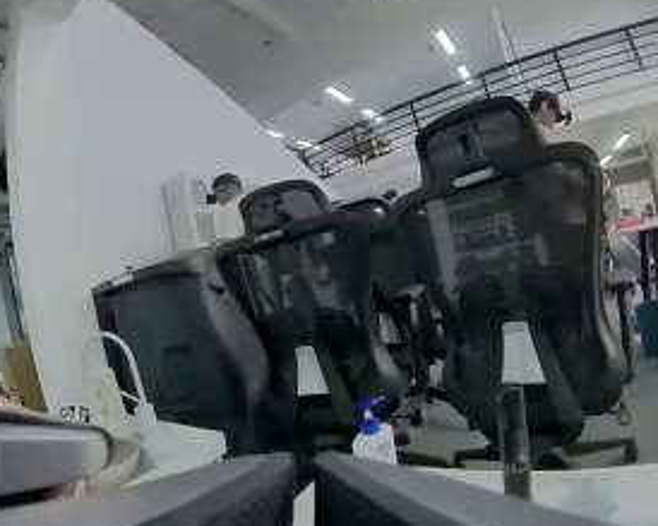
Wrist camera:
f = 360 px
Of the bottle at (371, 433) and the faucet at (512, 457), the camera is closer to the faucet.
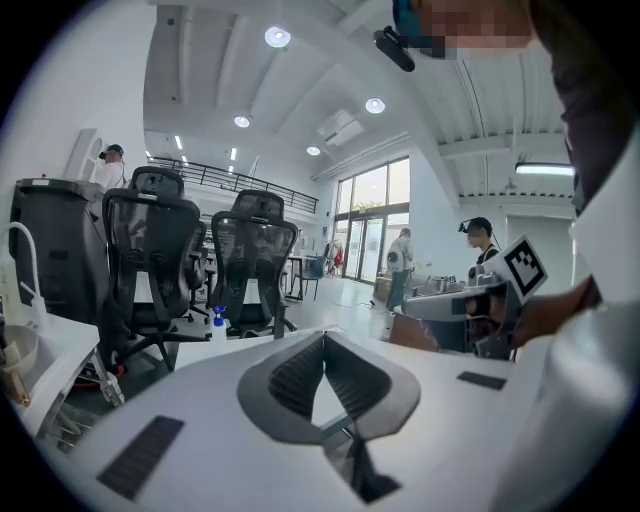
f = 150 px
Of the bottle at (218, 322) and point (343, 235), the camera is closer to the bottle at (218, 322).
